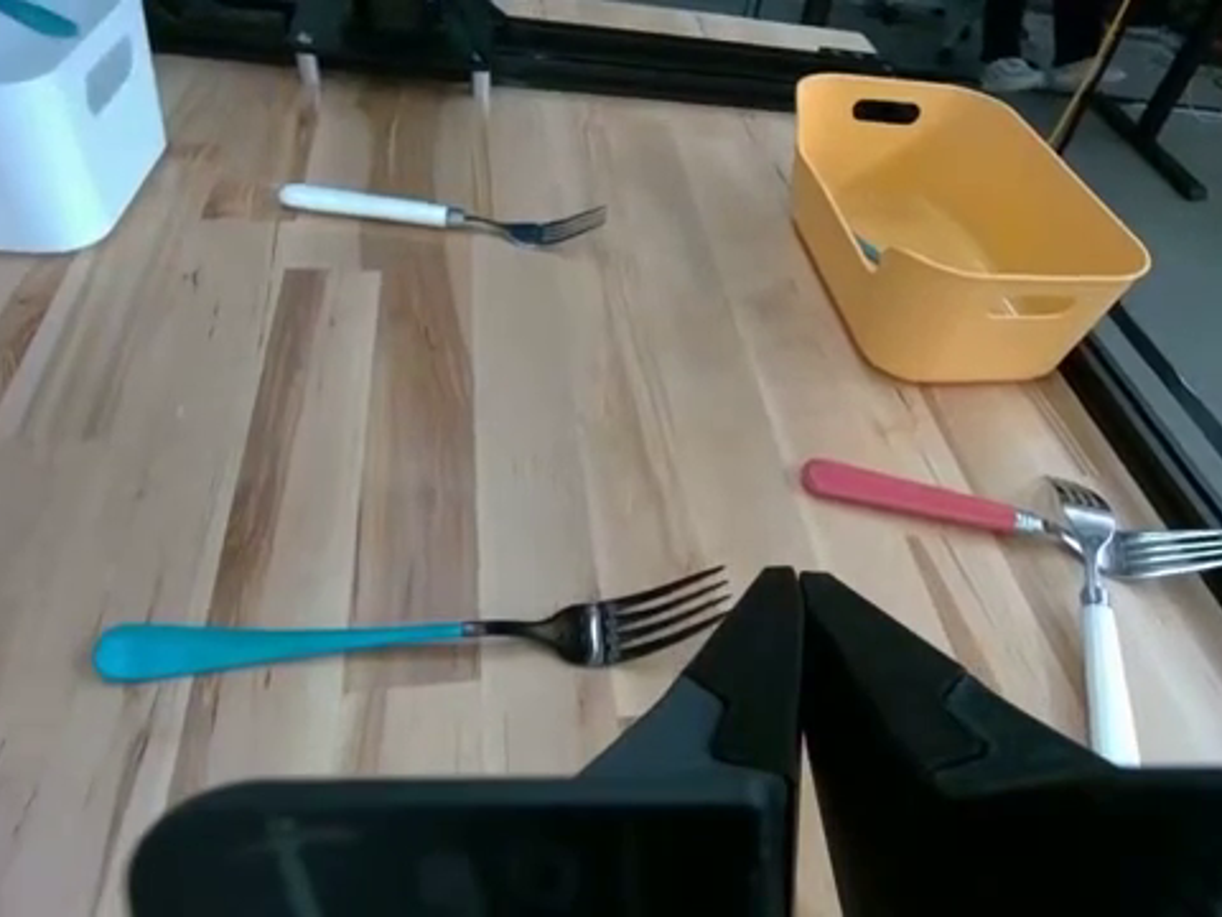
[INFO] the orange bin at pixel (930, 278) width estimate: 217 mm
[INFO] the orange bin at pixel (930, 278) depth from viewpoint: 377 mm
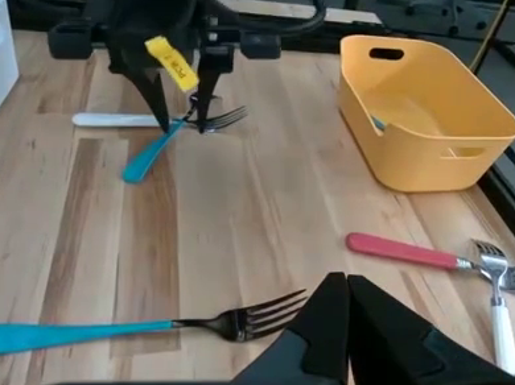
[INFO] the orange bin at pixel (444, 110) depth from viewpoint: 526 mm
